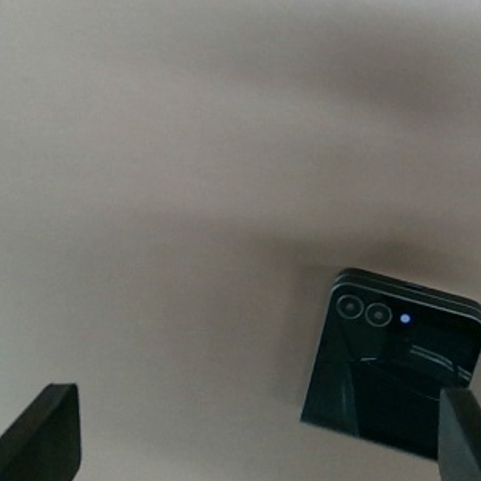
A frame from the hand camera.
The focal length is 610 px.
Query: Quick check: the small black phone wider than 5 cm?
Result: Yes.
Query: What depth would a depth sensor at the camera report for the small black phone? Reply in plain English.
Result: Around 27.6 cm.
